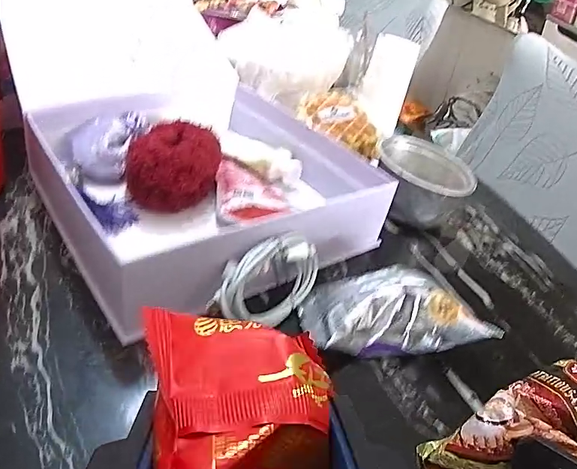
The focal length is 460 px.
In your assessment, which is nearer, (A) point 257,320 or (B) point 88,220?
(B) point 88,220

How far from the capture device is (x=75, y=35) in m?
0.395

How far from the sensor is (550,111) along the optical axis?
690mm

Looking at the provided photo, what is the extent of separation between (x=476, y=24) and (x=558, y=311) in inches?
91.21

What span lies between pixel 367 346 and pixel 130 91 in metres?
0.307

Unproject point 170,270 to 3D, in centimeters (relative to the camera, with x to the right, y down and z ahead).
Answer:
(-6.3, 1.9, 24.2)

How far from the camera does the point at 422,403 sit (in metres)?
0.257

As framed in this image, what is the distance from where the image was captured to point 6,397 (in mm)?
198

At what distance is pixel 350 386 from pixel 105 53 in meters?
0.371

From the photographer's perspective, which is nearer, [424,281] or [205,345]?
[205,345]

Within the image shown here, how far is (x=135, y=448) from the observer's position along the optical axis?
0.272 feet

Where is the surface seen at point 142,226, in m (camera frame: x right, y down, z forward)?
(-0.107, -0.007, 0.330)

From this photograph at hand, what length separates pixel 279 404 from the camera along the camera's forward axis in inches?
3.61

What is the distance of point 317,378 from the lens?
0.104 meters

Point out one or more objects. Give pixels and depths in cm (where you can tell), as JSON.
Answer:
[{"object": "metal bowl", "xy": [425, 178]}, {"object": "red pompom", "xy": [170, 163], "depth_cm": 32.4}, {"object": "black marble table", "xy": [5, 424], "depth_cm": 18.6}, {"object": "silver foil packet", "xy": [395, 310], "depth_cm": 26.2}, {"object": "coiled white cable", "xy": [271, 272]}, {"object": "red snack packet", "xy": [238, 386], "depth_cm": 9.3}]

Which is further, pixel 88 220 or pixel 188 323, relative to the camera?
pixel 88 220

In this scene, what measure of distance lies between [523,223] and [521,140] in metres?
0.308

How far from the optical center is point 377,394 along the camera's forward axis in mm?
256
